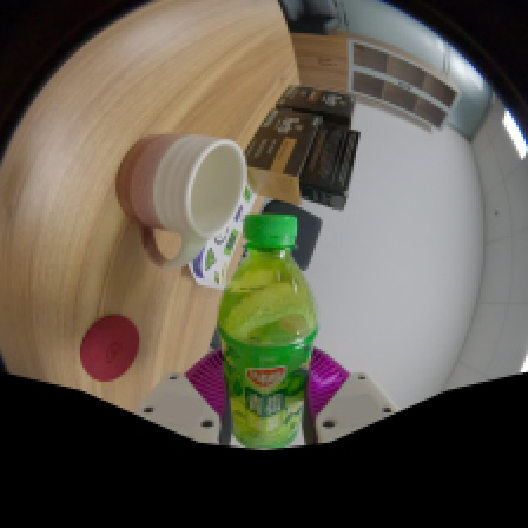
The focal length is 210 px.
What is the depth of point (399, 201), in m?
1.308
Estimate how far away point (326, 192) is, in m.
0.266
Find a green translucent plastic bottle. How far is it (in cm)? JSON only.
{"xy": [267, 309], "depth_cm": 9.0}
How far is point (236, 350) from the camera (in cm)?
9.1
